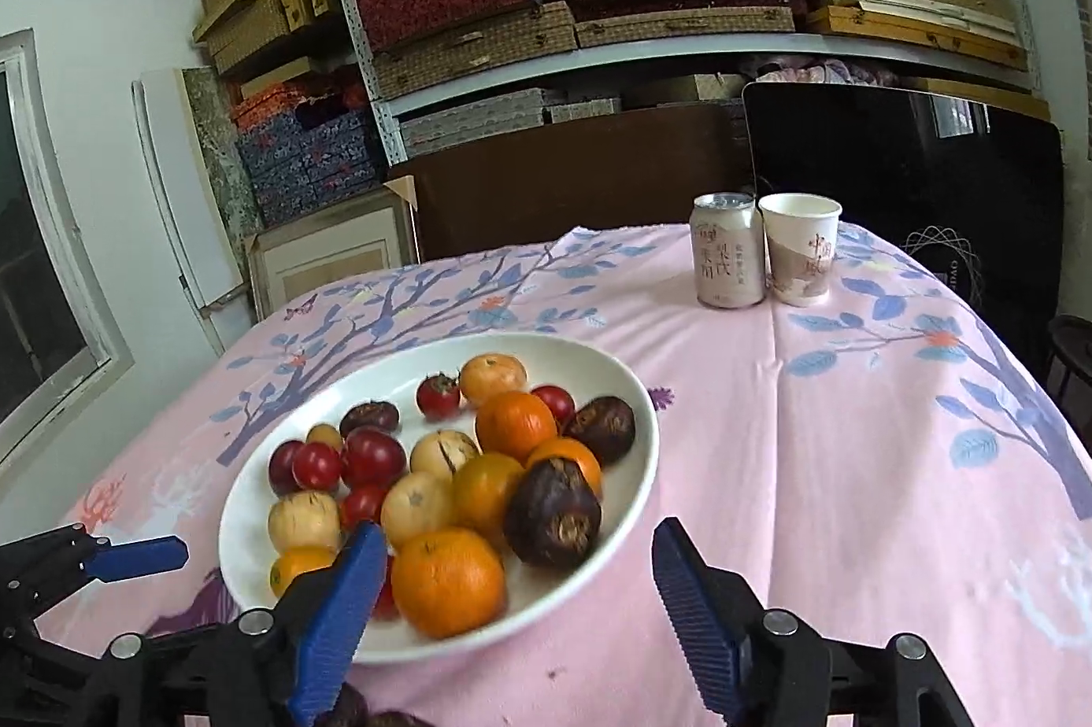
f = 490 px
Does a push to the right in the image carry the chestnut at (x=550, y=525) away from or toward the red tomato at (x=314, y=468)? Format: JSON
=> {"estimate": "away from"}
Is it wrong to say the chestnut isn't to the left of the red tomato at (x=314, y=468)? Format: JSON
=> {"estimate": "no"}
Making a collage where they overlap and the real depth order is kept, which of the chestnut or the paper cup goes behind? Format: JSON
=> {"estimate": "the paper cup"}
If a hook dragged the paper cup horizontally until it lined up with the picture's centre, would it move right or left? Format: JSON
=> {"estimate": "left"}
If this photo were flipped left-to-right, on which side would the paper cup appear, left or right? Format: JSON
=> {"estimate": "left"}
